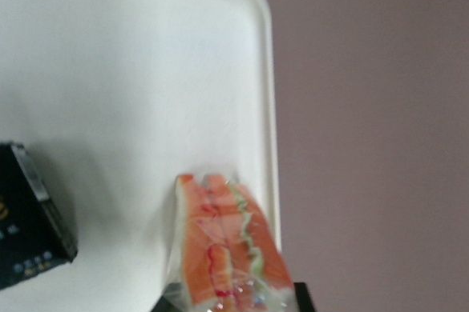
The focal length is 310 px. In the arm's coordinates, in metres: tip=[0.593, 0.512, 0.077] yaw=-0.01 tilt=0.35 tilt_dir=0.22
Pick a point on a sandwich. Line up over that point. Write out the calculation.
Sandwich: at (228, 269)
Going straight down, the gripper lands at: (239, 294)
Offset right in the image ≈ -0.009 m
Offset up in the image ≈ 0.019 m
Image right, in the arm's axes = (cos(yaw), sin(yaw)) = (cos(-0.01), sin(-0.01)) = (1.000, -0.010)
Image up, in the arm's axes = (-sin(yaw), cos(yaw)) = (0.010, 1.000)
Move = offset right · image right + offset up · image up = -0.009 · (1.000, -0.010) + 0.019 · (0.010, 1.000) = (-0.009, 0.019) m
New position = tip + move = (0.593, 0.512) + (-0.009, 0.019) = (0.584, 0.531) m
Distance to move = √((-0.009)² + 0.019²) = 0.021 m
Lined up to begin with (within 0.02 m)? 0.021 ≥ 0.02, so no
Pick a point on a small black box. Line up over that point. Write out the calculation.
Small black box: at (31, 216)
Going straight down, the gripper lands at: (239, 294)
Offset right in the image ≈ -0.100 m
Offset up in the image ≈ 0.040 m
Image right, in the arm's axes = (cos(yaw), sin(yaw)) = (cos(-0.01), sin(-0.01)) = (1.000, -0.010)
Image up, in the arm's axes = (-sin(yaw), cos(yaw)) = (0.010, 1.000)
Move = offset right · image right + offset up · image up = -0.100 · (1.000, -0.010) + 0.040 · (0.010, 1.000) = (-0.100, 0.041) m
New position = tip + move = (0.593, 0.512) + (-0.100, 0.041) = (0.493, 0.553) m
Distance to move = √((-0.100)² + 0.041²) = 0.108 m
Lined up to begin with (within 0.02 m)? 0.108 ≥ 0.02, so no
